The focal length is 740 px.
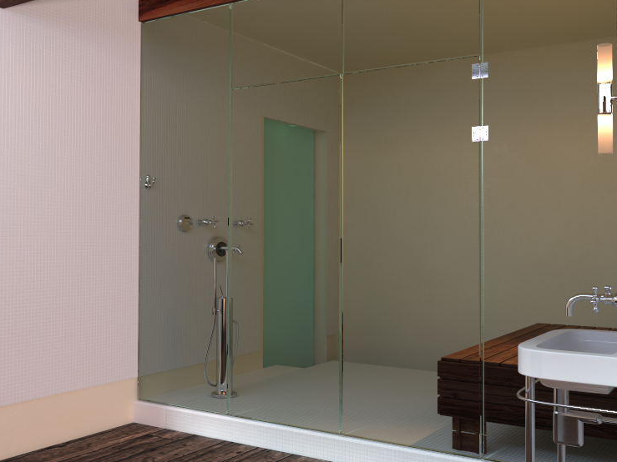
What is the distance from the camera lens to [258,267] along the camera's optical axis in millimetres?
3863

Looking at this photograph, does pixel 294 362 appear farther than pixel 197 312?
No

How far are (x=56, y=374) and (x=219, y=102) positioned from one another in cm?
169

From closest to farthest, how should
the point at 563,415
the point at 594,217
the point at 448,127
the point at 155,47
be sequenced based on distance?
the point at 563,415 < the point at 594,217 < the point at 448,127 < the point at 155,47

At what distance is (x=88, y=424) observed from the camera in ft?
13.2

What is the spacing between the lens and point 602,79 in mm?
2269

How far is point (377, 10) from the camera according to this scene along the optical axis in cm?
355

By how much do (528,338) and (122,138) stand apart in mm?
2454

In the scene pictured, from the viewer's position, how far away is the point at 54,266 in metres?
3.78

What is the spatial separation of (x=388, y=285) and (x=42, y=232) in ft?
5.79

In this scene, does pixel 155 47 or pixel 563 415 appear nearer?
pixel 563 415

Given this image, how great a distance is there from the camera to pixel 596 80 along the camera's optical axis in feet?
9.94

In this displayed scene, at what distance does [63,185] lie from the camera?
383cm

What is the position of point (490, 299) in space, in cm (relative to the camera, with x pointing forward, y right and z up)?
(323, 78, -30)

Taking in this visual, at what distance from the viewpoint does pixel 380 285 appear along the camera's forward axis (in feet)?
11.5

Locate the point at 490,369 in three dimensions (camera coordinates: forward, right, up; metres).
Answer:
(3.24, 0.78, -0.60)

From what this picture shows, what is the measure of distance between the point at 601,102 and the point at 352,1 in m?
1.68

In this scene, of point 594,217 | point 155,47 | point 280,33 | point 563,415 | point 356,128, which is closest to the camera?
point 563,415

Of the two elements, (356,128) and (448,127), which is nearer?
(448,127)

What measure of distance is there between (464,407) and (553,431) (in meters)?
0.77

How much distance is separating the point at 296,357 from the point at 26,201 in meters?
1.57

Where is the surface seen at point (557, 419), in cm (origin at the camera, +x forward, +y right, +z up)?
(254, 83, -64)

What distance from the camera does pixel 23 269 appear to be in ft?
11.9
